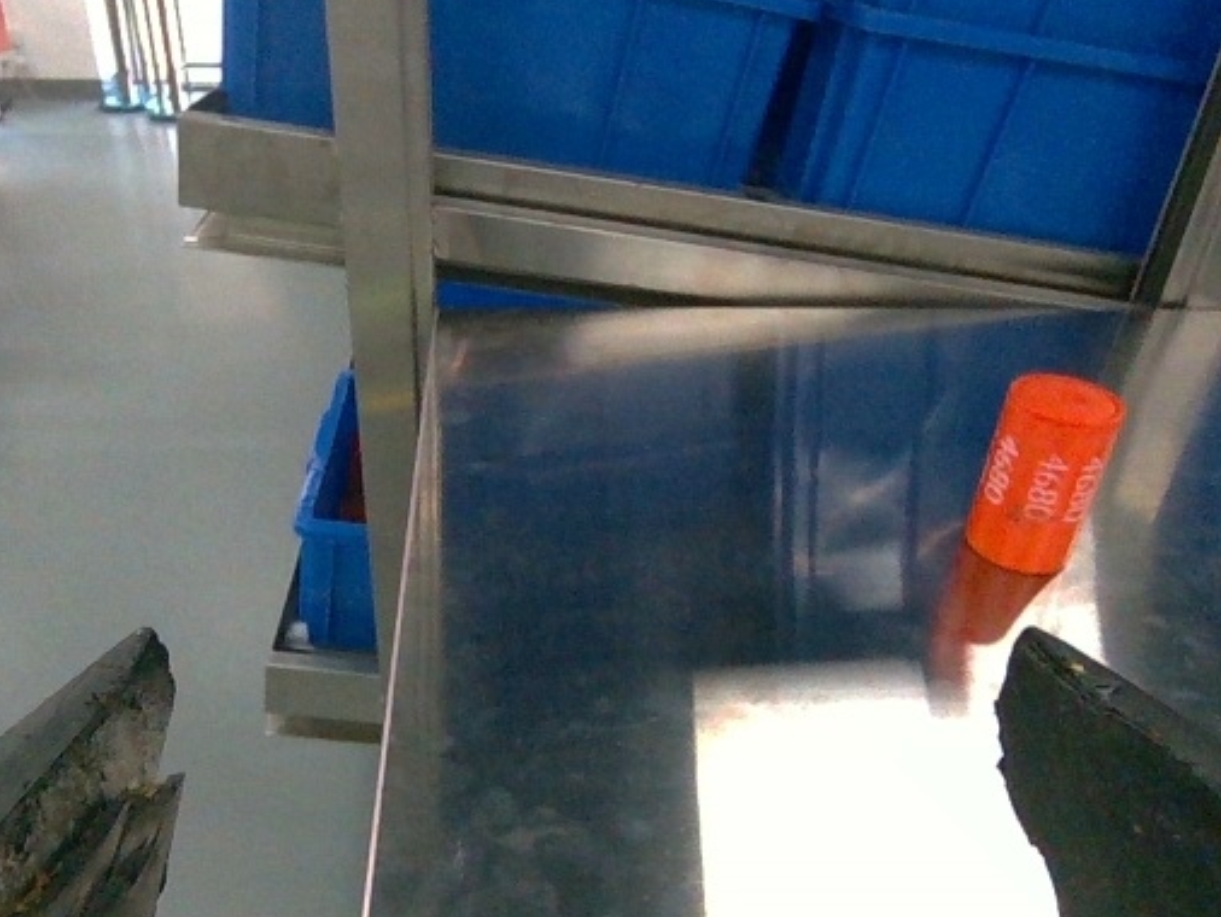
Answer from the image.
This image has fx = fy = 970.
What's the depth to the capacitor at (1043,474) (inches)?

Depth: 16.9 inches.

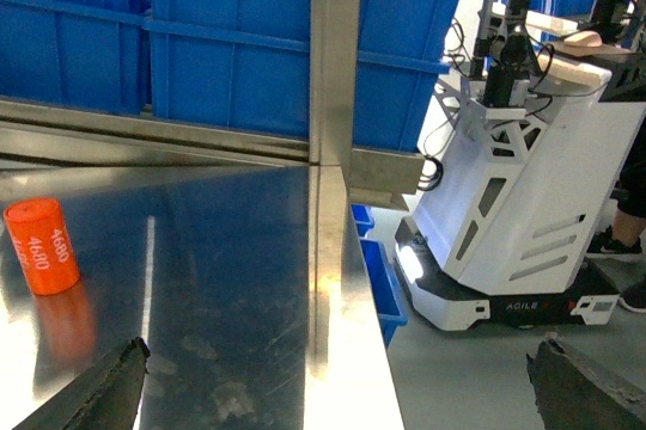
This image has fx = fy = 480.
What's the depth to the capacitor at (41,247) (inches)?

Depth: 17.1 inches.

